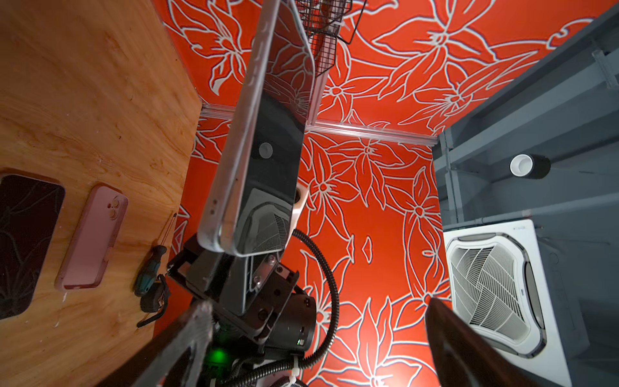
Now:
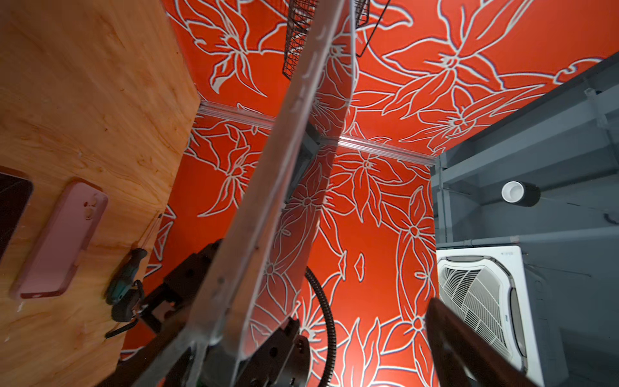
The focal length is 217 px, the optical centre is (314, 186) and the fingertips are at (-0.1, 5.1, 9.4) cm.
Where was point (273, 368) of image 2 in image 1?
[278, 303]
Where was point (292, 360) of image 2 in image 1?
[298, 310]
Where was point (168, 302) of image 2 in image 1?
[188, 263]
